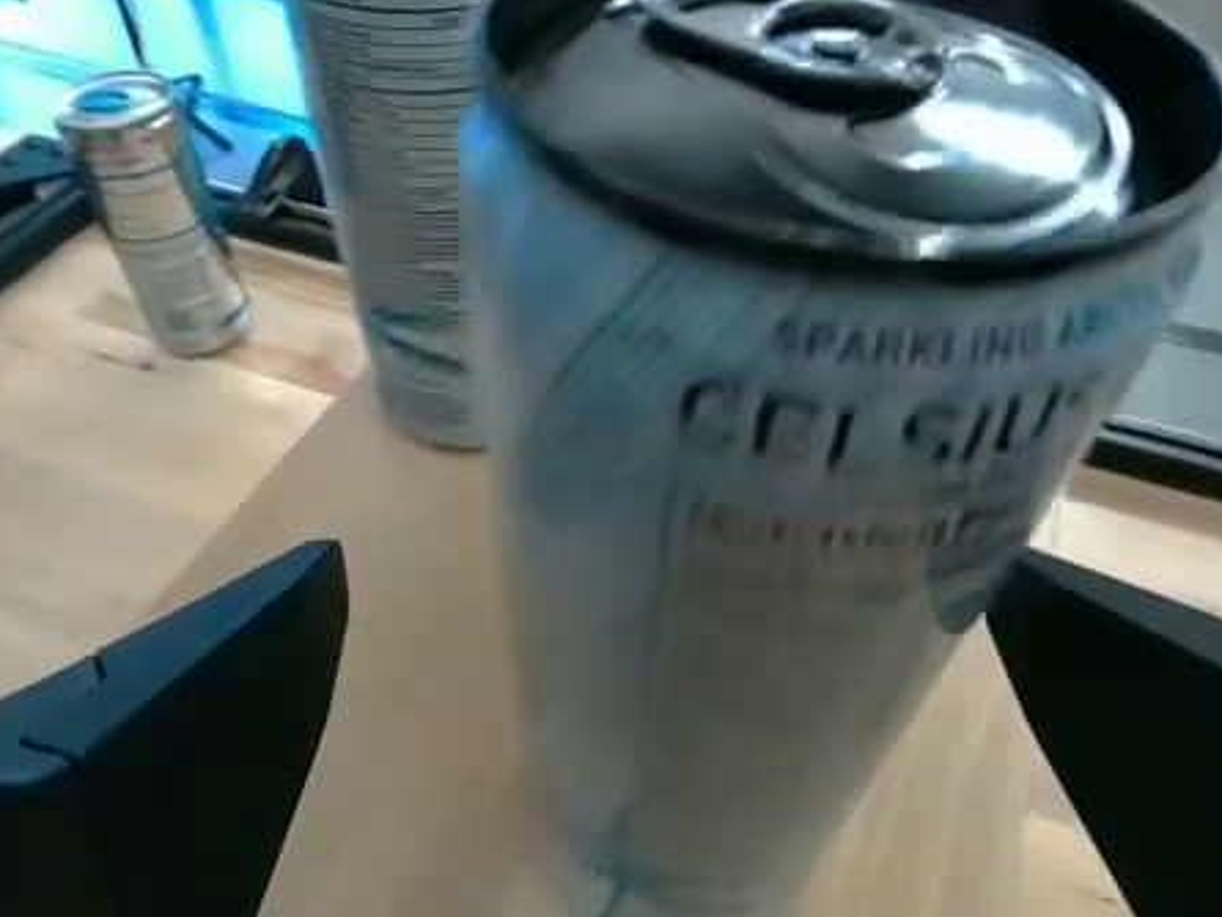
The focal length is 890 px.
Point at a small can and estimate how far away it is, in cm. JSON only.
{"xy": [124, 122], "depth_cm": 38.6}
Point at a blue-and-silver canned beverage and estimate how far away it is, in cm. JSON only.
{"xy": [849, 152], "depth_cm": 5.9}
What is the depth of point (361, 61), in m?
0.16
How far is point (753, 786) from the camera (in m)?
0.10
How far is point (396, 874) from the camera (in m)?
0.17
